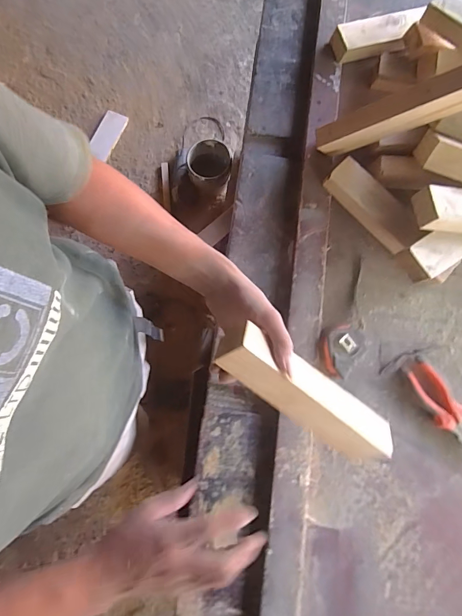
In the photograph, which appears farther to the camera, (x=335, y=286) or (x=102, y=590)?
(x=335, y=286)

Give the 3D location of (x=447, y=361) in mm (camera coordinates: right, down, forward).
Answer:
(353, 74, 673)

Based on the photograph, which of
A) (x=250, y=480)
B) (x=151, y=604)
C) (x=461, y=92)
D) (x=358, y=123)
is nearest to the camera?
(x=461, y=92)

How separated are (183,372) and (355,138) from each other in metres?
1.137

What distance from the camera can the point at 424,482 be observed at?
65.2cm

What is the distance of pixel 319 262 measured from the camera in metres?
0.645

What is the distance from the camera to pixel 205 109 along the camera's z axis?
1.598 metres

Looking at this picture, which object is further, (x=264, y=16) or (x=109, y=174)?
(x=264, y=16)

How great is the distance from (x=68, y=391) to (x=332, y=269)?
19.84 inches

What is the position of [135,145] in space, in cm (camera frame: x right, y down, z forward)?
(-46.3, -79.5, 158.9)

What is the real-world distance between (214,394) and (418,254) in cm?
39.1

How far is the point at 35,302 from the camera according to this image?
0.727 feet

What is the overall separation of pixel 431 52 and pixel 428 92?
20.7 centimetres

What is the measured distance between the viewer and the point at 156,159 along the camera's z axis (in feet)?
5.173

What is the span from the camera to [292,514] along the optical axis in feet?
2.012

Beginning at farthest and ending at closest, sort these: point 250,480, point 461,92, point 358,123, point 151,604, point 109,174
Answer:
point 151,604
point 250,480
point 358,123
point 461,92
point 109,174

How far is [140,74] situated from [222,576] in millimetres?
1940

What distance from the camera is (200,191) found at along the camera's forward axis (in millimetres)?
1431

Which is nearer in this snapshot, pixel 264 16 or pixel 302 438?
pixel 302 438

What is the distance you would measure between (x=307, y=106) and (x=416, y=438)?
60.9cm

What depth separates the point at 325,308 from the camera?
66.4cm

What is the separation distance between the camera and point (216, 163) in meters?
1.391

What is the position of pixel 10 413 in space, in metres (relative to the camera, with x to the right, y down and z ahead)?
(-0.149, 0.067, 0.242)
